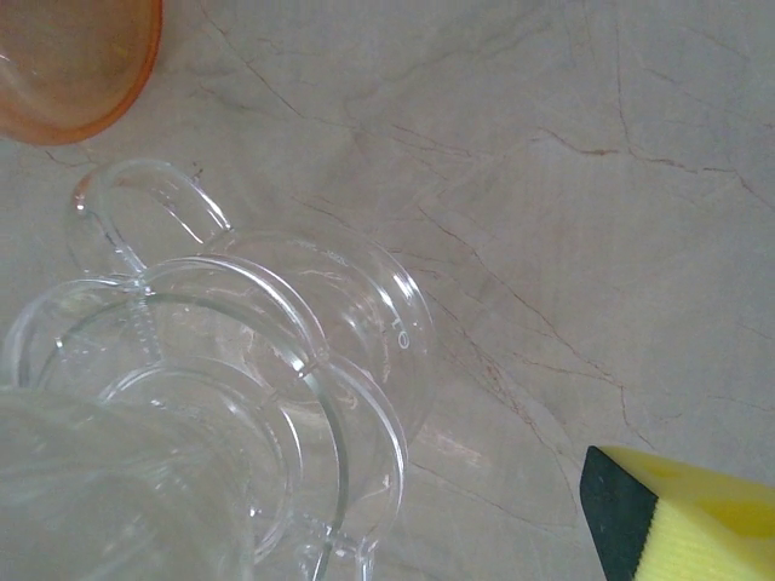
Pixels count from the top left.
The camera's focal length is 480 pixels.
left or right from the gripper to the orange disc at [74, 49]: Left.
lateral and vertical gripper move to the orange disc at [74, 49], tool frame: 5 inches to the left, 3 inches up.
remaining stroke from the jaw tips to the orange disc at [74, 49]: 6 inches.
